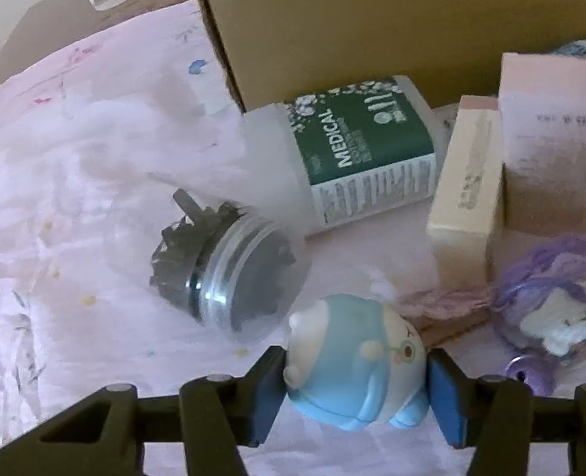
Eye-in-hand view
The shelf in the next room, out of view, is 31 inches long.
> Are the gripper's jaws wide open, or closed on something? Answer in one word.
Closed
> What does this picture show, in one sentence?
A robot gripper holds a small blue and white toy over a cloth-covered surface scattered with containers, boxes and other small items.
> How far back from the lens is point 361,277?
Approximately 19.3 cm.
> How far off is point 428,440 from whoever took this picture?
Approximately 15.0 cm.
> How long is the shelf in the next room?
31 inches
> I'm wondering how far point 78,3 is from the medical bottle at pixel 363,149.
Approximately 53.5 cm.
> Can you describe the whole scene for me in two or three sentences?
A black gripper has its jaws on either side of a rounded light blue and white toy, above a pale, stained cloth. Behind it are a clear container with dark contents, a translucent bottle with a green and white label, and a couple of pale pinkish boxes. A brown cardboard surface is at the top, and something purple and white sits on the right.
